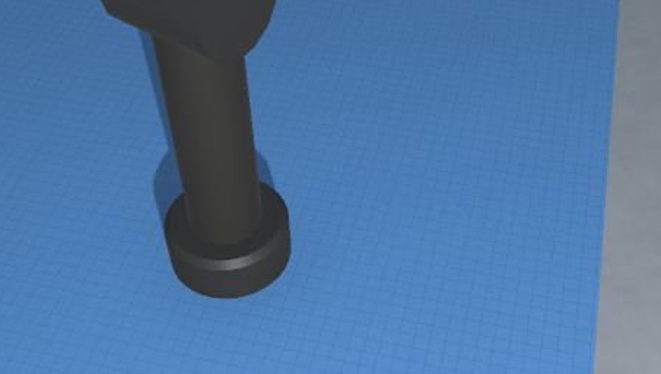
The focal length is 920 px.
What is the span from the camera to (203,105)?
1.483 feet

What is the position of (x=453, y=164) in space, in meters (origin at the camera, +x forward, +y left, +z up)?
(0.619, -0.082, 0.015)

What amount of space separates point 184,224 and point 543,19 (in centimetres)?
34.9

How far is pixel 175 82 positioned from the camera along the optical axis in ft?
1.457

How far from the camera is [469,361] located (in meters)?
0.513

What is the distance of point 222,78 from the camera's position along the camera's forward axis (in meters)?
0.444

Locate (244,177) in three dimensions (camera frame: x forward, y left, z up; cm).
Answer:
(50.0, 4.7, 0.5)

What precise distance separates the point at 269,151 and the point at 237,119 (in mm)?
163

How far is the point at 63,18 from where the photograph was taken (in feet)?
2.433

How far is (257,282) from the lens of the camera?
53.9cm

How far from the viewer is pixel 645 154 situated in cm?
171.9

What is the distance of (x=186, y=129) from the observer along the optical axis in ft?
1.530

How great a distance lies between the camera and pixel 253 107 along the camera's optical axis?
0.663 metres

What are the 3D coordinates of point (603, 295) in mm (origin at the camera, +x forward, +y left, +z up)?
(1500, -443, -177)
